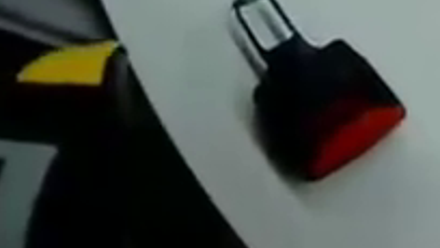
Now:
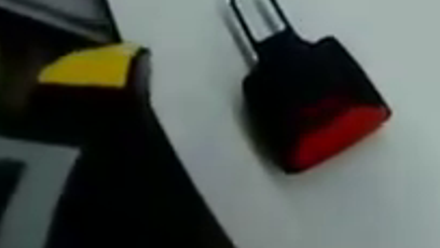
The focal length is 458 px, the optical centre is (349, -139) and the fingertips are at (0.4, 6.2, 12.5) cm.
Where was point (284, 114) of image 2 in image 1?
[298, 122]
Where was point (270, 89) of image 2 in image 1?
[282, 98]
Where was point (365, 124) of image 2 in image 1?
[381, 125]
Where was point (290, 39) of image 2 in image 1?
[298, 46]
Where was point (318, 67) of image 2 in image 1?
[328, 72]
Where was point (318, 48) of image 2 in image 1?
[327, 52]
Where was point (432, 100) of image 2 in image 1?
out of view
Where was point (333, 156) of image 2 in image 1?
[350, 161]
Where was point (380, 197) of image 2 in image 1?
[399, 200]
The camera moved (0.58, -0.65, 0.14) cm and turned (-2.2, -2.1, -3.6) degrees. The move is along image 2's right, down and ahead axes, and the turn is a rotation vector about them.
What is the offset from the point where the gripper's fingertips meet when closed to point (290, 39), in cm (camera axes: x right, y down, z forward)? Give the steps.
Match in image 1: (298, 46)
Lens distortion: noticeable, but triangulation still works here
Corrected for the turn = (298, 46) rotated by (2.2, 2.1, 3.6) degrees = (305, 22)
Shift in y = 22 - 39 = -17 px
Pixels from centre = 22 - (-139) = 161 px
Depth = (focal length * move down - pixels from centre * move ahead) / shift = (458 * (-0.65) - 161 * 0.14) / (-17) = (-297.7 - 22.54) / (-17) = -320.24 / (-17) = 18.8 cm
Right of the camera ≈ -2.6 cm
Down from the camera ≈ 7.8 cm
Offset = (right, down, depth) - fingertips = (-2.6, 7.8, 18.8) - (0.4, 6.2, 12.5) = (-3.0, 1.6, 6.3) cm
Would closing now pinch that exact spot? no
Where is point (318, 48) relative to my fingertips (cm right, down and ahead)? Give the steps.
Match in image 1: (327, 52)
Lens distortion: noticeable, but triangulation still works here
Corrected for the turn = (327, 52) rotated by (2.2, 2.1, 3.6) degrees = (333, 30)
Shift in y = 30 - 48 = -18 px
Pixels from centre = 30 - (-139) = 169 px
Depth = (focal length * move down - pixels from centre * move ahead) / shift = (458 * (-0.65) - 169 * 0.14) / (-18) = (-297.7 - 23.66) / (-18) = -321.36 / (-18) = 17.9 cm
Right of the camera ≈ -1.3 cm
Down from the camera ≈ 7.8 cm
Offset = (right, down, depth) - fingertips = (-1.3, 7.8, 17.9) - (0.4, 6.2, 12.5) = (-1.7, 1.6, 5.4) cm
Would closing now pinch that exact spot? no
